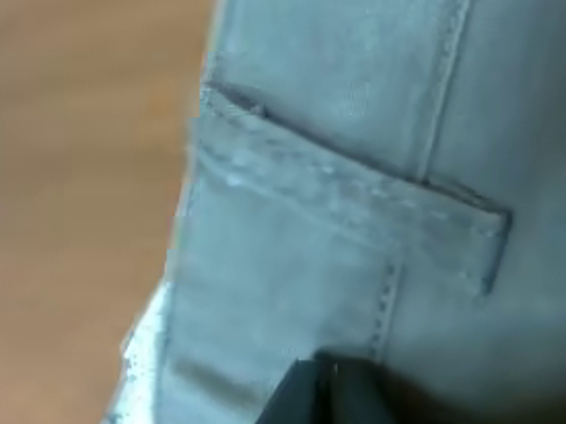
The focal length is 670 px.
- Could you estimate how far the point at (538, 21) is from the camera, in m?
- about 0.078 metres
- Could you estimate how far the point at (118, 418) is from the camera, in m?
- about 0.144 metres
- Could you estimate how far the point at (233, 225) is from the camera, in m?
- about 0.113 metres
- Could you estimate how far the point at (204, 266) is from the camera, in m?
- about 0.119 metres
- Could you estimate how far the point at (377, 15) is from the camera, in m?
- about 0.092 metres
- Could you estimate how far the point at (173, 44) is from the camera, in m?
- about 0.124 metres
